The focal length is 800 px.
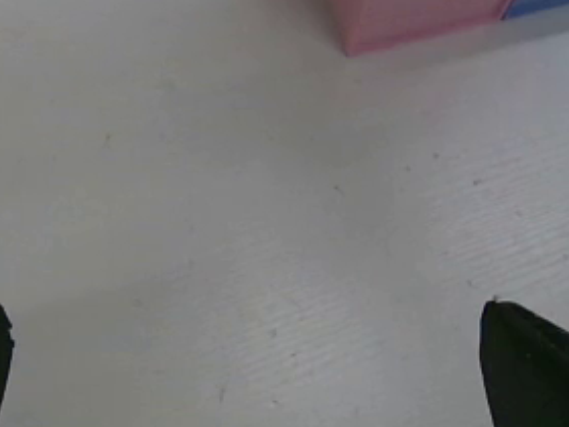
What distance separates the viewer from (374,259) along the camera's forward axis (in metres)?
0.31

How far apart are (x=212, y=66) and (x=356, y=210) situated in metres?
0.09

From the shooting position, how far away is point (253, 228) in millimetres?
307

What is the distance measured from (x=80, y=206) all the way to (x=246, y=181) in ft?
0.21

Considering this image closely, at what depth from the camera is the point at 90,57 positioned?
1.078 feet

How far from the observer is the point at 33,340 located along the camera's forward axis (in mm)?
282

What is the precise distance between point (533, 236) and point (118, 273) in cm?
16.3

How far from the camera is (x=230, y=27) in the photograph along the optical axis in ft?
1.12

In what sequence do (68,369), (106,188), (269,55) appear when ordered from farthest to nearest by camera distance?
(269,55)
(106,188)
(68,369)

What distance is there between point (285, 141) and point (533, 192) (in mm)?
103

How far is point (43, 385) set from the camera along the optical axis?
27.6 cm

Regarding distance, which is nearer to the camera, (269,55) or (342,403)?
(342,403)

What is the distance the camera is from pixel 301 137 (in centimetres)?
32.5

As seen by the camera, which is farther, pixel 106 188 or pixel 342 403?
pixel 106 188

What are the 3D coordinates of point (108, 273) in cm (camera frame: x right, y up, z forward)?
(-6.5, -2.2, 29.4)

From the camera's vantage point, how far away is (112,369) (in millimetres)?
281

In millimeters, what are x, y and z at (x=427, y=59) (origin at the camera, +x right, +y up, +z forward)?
(62, 66, 346)

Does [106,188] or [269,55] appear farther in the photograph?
[269,55]

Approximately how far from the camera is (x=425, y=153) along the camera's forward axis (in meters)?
0.33

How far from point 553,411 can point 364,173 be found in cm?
21.4

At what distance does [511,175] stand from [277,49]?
11.1cm

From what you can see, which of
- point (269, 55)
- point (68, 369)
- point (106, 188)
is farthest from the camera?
point (269, 55)

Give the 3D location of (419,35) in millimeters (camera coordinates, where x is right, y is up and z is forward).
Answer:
(58, 77, 347)
